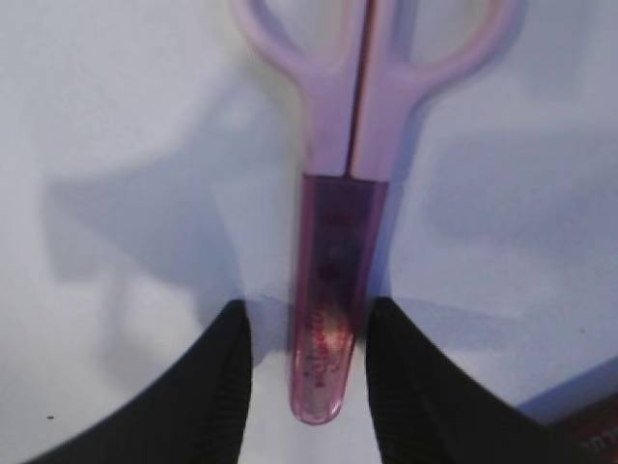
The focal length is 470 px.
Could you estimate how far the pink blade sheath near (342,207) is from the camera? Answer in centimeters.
10.2
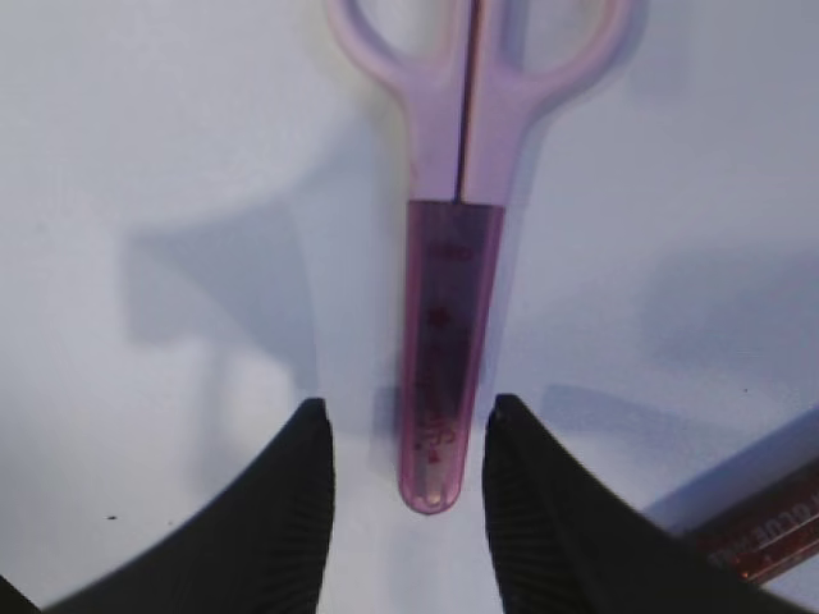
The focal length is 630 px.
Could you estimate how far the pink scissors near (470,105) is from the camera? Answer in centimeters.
11.7
